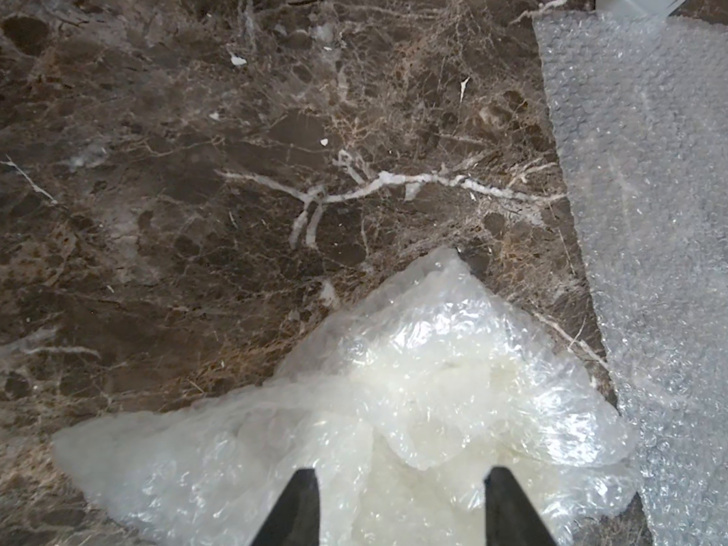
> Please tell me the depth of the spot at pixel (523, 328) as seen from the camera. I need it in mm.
From the lens, the spot at pixel (523, 328) is about 176 millimeters away.
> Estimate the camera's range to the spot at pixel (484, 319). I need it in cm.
Relative to the camera, the spot at pixel (484, 319) sits at a depth of 15.9 centimeters.
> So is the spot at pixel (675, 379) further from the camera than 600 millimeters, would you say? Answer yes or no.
No.
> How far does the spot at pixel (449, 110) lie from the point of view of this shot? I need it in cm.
The z-distance from the camera to the spot at pixel (449, 110) is 26.4 centimeters.
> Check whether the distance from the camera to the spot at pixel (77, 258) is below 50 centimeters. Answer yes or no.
Yes.
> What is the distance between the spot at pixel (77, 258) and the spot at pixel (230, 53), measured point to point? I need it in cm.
Measured in 3D, the distance from the spot at pixel (77, 258) to the spot at pixel (230, 53) is 11.6 centimeters.
